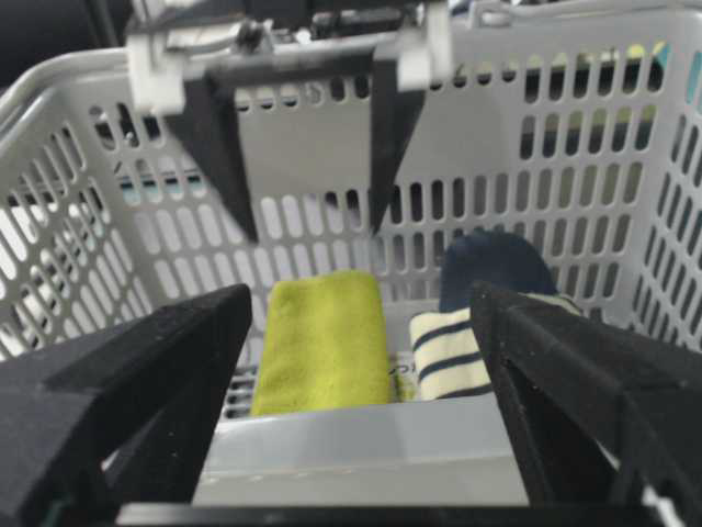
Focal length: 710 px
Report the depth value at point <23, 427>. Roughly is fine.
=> 8 cm
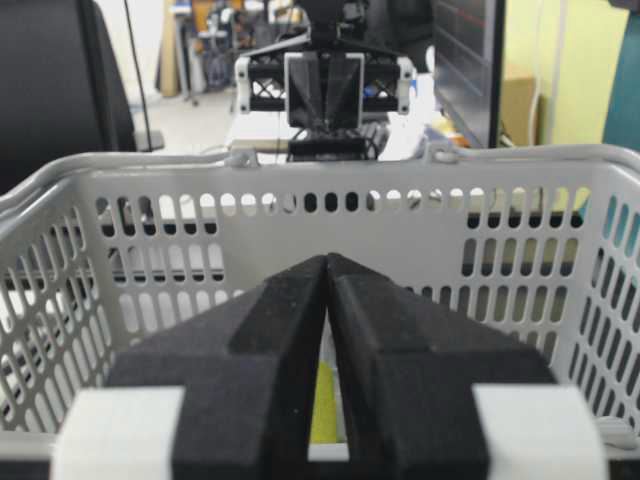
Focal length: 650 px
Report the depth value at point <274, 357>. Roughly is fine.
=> 9 cm
